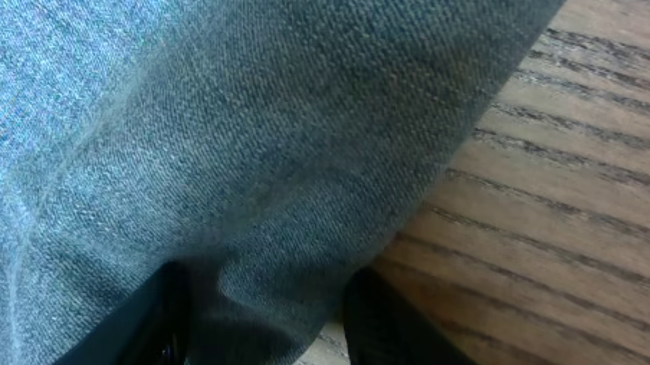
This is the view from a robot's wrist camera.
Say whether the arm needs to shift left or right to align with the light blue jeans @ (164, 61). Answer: Left
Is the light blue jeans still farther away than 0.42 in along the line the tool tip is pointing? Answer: Yep
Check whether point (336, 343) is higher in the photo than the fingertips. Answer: Nope
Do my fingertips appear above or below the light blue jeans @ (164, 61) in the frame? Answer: Below
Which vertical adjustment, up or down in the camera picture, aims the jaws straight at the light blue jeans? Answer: Up
